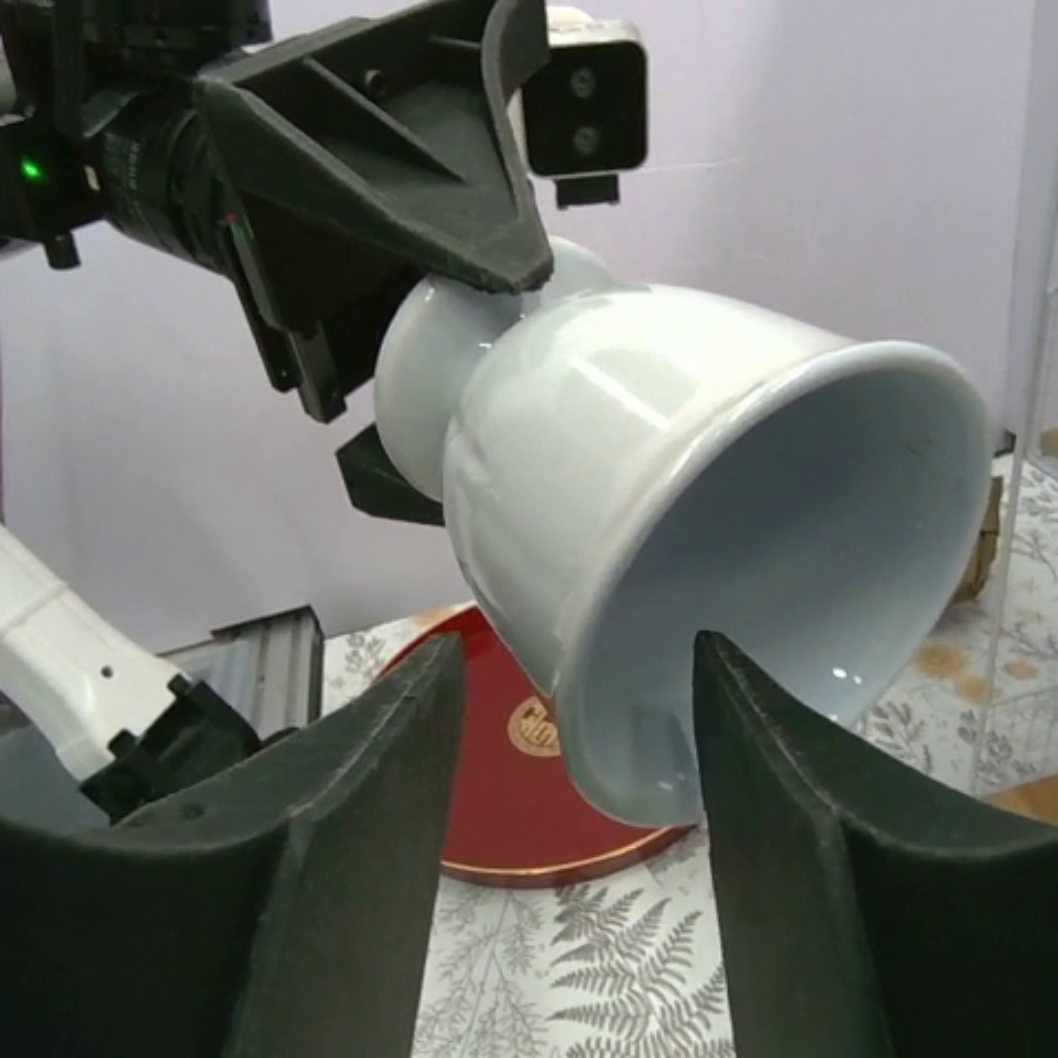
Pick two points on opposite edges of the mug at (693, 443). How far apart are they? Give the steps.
Actual span ≈ 10.3 cm
Endpoints: (585, 250), (850, 721)
Apparent span = √((850 - 585)² + (721 - 250)²) = 540 px
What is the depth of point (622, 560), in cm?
10.6
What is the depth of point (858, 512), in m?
0.159
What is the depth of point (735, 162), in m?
0.725
